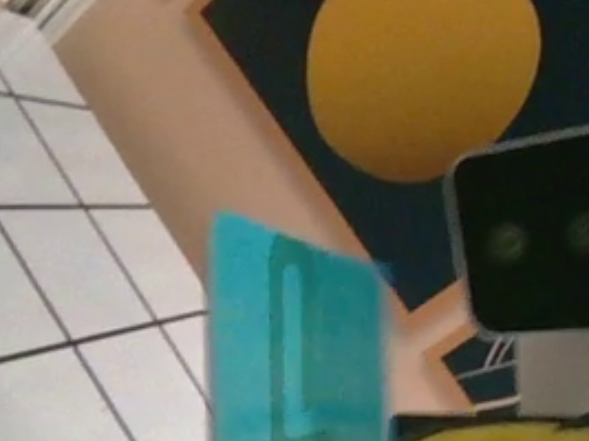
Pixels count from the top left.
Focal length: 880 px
Could you check which is nearer to the camera, point (248, 285) or point (164, 203)?
Answer:
point (248, 285)
Tell me: point (409, 248) or point (259, 426), which is nearer the camera?
Answer:
point (259, 426)
What's the camera depth reading for point (462, 371), in centimeters?
Answer:
67.8 centimeters
Work out how far point (1, 420) is from the camera's viewpoint. Report lengths in centimeters.
Answer:
42.1 centimeters
Can you estimate how far point (259, 426) is from point (248, 285), in centimeters?
Answer:
1.3 centimeters
What's the depth of point (508, 270) in this frame, in centimeters?
Answer:
19.6 centimeters
